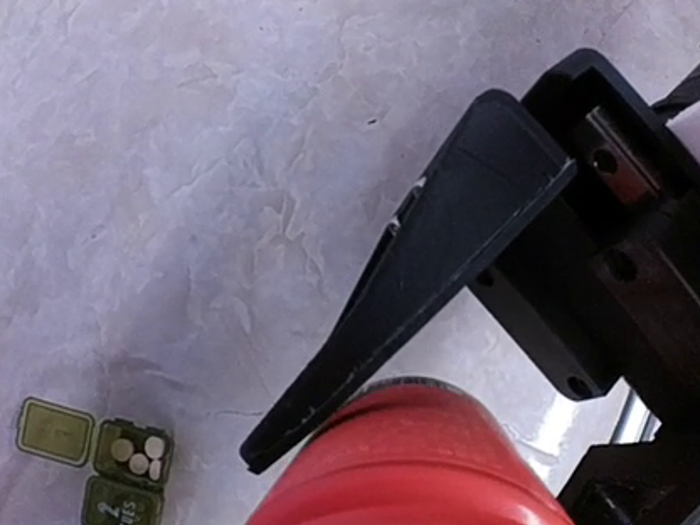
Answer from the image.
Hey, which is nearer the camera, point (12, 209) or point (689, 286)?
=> Point (689, 286)
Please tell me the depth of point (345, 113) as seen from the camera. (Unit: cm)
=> 34.8cm
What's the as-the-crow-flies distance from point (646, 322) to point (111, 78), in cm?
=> 35.6cm
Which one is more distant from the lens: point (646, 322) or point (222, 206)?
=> Point (222, 206)
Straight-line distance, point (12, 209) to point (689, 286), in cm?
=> 36.5cm
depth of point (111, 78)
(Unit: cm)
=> 35.9cm
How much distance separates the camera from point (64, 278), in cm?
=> 32.1cm
